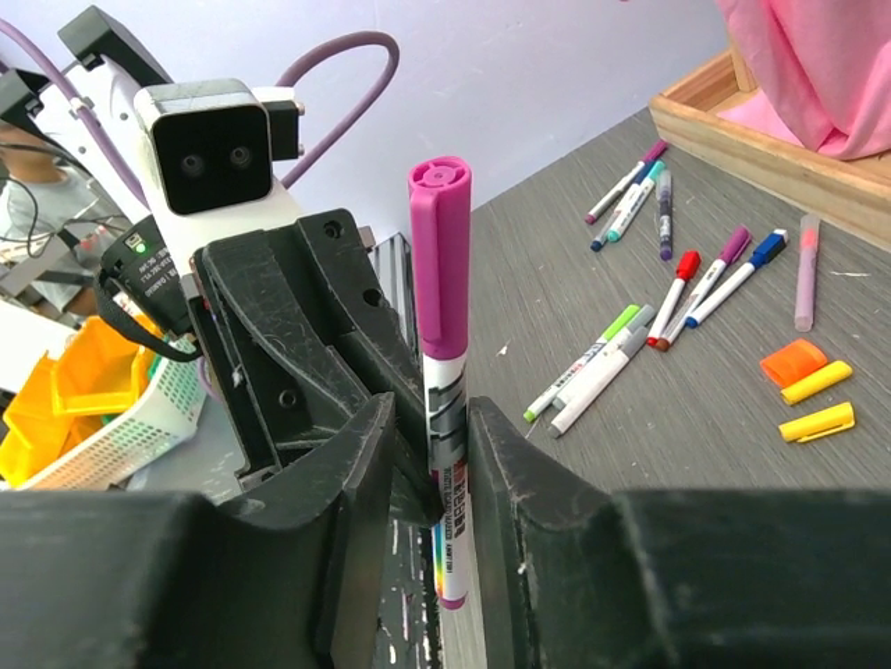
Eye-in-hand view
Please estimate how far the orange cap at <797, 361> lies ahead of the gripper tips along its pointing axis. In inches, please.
5.6 in ahead.
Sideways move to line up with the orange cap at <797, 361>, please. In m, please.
Around 0.245 m right.
